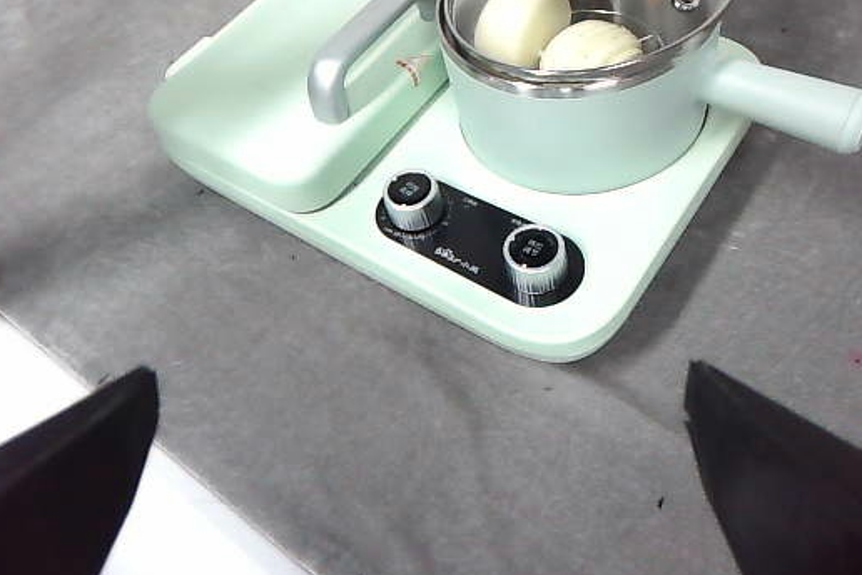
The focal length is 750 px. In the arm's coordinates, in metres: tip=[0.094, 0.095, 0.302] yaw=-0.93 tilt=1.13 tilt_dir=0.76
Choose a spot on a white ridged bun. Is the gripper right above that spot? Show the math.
White ridged bun: pixel (592, 45)
Spot straight below the gripper: below the picture
Gap right in the picture ≈ 0.058 m
Gap up in the picture ≈ 0.290 m
Picture right, in the arm's axes = (cos(yaw), sin(yaw)) = (cos(-0.93), sin(-0.93)) = (0.598, -0.802)
Picture up, in the arm's axes = (-sin(yaw), cos(yaw)) = (0.802, 0.598)
Move = gap right × picture right + gap up × picture up = 0.058 × (0.598, -0.802) + 0.290 × (0.802, 0.598) = (0.267, 0.127) m
Target = tip + move = (0.094, 0.095) + (0.267, 0.127) = (0.361, 0.222) m
Length of the move = √(0.267² + 0.127²) = 0.296 m
Lined up (within 0.02 m)? 0.296 ≥ 0.02, so no
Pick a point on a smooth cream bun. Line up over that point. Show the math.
Smooth cream bun: pixel (522, 20)
Spot straight below the gripper: below the picture
Gap right in the picture ≈ 0.022 m
Gap up in the picture ≈ 0.317 m
Picture right, in the arm's axes = (cos(yaw), sin(yaw)) = (cos(-0.93), sin(-0.93)) = (0.598, -0.802)
Picture up, in the arm's axes = (-sin(yaw), cos(yaw)) = (0.802, 0.598)
Move = gap right × picture right + gap up × picture up = 0.022 × (0.598, -0.802) + 0.317 × (0.802, 0.598) = (0.267, 0.172) m
Target = tip + move = (0.094, 0.095) + (0.267, 0.172) = (0.361, 0.267) m
Length of the move = √(0.267² + 0.172²) = 0.318 m
Lined up already (within 0.02 m)? 0.318 ≥ 0.02, so no
